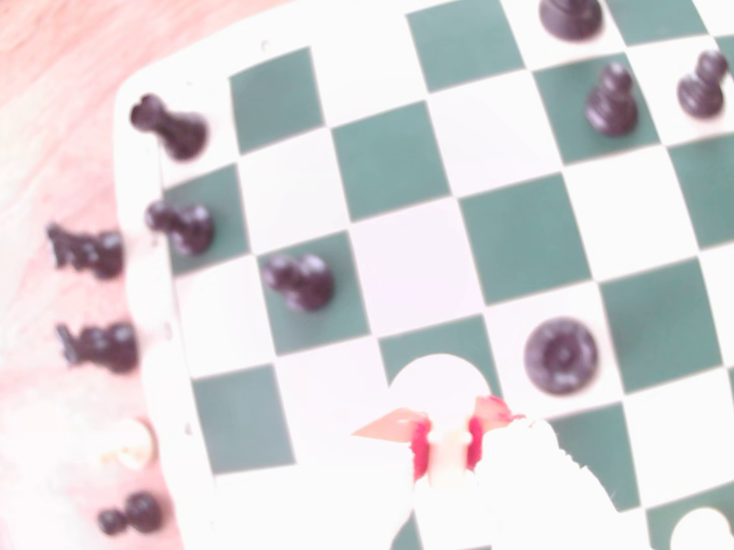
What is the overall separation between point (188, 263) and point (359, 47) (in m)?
0.105

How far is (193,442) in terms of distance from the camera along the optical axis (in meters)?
0.224

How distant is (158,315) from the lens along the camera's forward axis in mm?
235

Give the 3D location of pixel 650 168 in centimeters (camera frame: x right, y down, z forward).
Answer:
(9.3, -3.6, 18.9)

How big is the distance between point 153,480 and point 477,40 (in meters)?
0.212

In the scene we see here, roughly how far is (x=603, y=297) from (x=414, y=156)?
7.9cm

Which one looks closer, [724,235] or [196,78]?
[724,235]

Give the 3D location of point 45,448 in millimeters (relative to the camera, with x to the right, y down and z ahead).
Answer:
(-155, 81, 249)

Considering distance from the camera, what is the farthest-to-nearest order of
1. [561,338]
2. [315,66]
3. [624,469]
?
[315,66] → [624,469] → [561,338]

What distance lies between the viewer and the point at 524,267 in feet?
0.649

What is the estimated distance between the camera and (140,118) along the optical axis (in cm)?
20.9

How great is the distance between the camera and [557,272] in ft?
0.638

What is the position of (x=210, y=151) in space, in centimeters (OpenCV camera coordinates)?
(-6.2, -4.9, 23.7)

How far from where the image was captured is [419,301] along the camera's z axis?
0.677 feet

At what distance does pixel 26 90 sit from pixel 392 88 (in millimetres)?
216

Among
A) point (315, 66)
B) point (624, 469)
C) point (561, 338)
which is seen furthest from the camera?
point (315, 66)

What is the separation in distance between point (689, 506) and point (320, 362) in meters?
0.137

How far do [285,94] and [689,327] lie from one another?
16.8 centimetres

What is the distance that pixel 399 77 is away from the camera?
218 mm

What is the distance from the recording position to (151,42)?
10.12 inches

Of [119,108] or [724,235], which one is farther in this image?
[119,108]

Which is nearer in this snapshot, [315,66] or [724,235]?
[724,235]

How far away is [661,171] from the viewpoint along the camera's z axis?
188 mm
